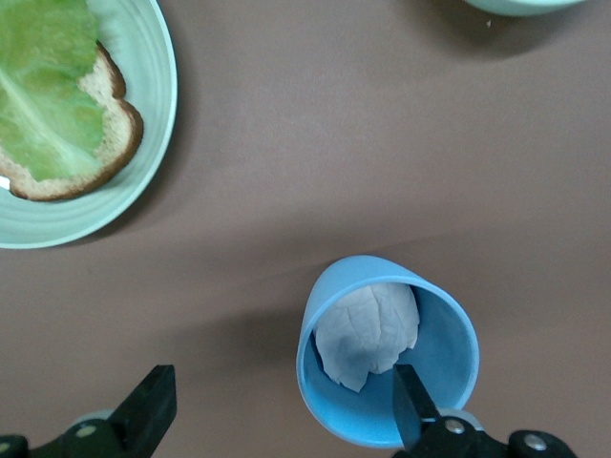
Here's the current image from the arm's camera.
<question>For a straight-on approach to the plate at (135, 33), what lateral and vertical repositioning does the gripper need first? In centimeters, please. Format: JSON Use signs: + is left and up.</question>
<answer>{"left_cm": 9.6, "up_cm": 17.8}</answer>
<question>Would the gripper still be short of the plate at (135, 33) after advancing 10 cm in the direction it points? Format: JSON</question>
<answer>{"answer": false}</answer>
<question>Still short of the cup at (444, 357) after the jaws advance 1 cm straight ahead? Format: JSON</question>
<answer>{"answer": true}</answer>
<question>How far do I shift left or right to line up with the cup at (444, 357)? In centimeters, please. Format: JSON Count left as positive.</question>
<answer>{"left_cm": -8.0}</answer>
